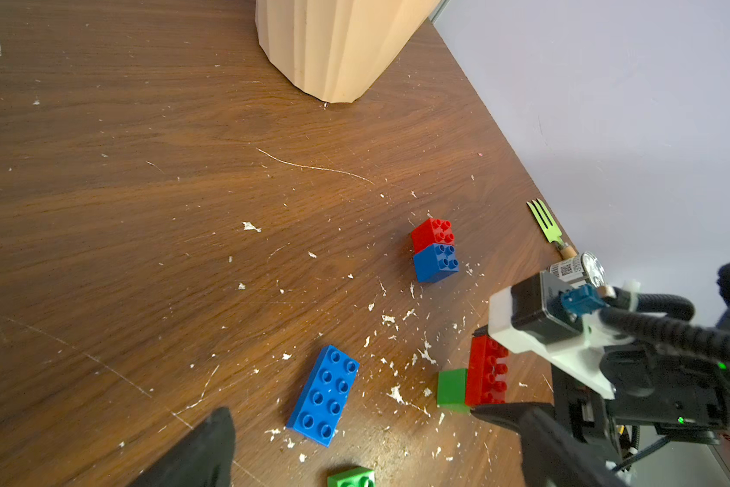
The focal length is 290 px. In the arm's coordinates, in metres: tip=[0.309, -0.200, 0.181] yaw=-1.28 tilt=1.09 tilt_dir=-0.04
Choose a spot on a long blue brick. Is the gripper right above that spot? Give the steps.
Long blue brick: pixel (320, 406)
Going straight down, the gripper lands at: (258, 419)
Error right in the image: about 0.040 m
Error up in the image: about 0.008 m
Image right, in the arm's axes = (cos(yaw), sin(yaw)) = (cos(-1.28), sin(-1.28)) = (0.287, -0.958)
Image up, in the arm's axes = (-sin(yaw), cos(yaw)) = (0.958, 0.287)
Move = error right * image right + error up * image up = 0.040 * (0.287, -0.958) + 0.008 * (0.958, 0.287) = (0.019, -0.036) m
New position = tip + move = (0.309, -0.200) + (0.019, -0.036) = (0.328, -0.236) m
Distance to move = sqrt(0.019^2 + (-0.036)^2) = 0.041 m
Lined up (within 0.02 m)? 0.041 >= 0.02, so no
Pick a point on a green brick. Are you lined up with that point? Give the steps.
Green brick: pixel (450, 379)
Going straight down, the gripper lands at: (258, 419)
Error right in the image: about 0.180 m
Error up in the image: about 0.034 m
Image right, in the arm's axes = (cos(yaw), sin(yaw)) = (cos(-1.28), sin(-1.28)) = (0.287, -0.958)
Image up, in the arm's axes = (-sin(yaw), cos(yaw)) = (0.958, 0.287)
Move = error right * image right + error up * image up = 0.180 * (0.287, -0.958) + 0.034 * (0.958, 0.287) = (0.084, -0.163) m
New position = tip + move = (0.309, -0.200) + (0.084, -0.163) = (0.393, -0.363) m
Distance to move = sqrt(0.084^2 + (-0.163)^2) = 0.183 m
Lined up (within 0.02 m)? 0.183 >= 0.02, so no
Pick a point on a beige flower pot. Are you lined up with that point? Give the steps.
Beige flower pot: pixel (337, 17)
Going straight down, the gripper lands at: (258, 419)
Error right in the image: about -0.013 m (measured parallel to the ground, though from here the point appears right of the landing spot)
Error up in the image: about 0.310 m
Image right, in the arm's axes = (cos(yaw), sin(yaw)) = (cos(-1.28), sin(-1.28)) = (0.287, -0.958)
Image up, in the arm's axes = (-sin(yaw), cos(yaw)) = (0.958, 0.287)
Move = error right * image right + error up * image up = -0.013 * (0.287, -0.958) + 0.310 * (0.958, 0.287) = (0.293, 0.101) m
New position = tip + move = (0.309, -0.200) + (0.293, 0.101) = (0.602, -0.099) m
Distance to move = sqrt(0.293^2 + 0.101^2) = 0.310 m
Lined up (within 0.02 m)? 0.310 >= 0.02, so no
